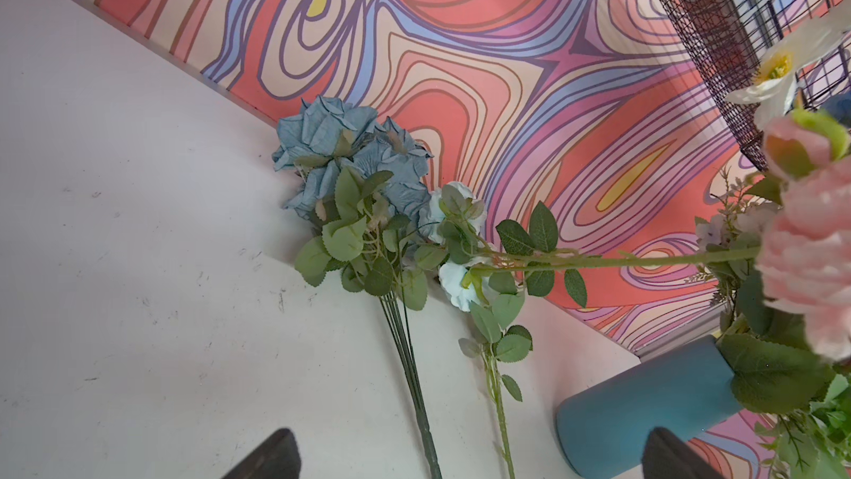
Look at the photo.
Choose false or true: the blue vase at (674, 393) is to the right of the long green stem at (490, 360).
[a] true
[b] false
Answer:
a
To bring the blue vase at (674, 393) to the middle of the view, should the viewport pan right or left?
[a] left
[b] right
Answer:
b
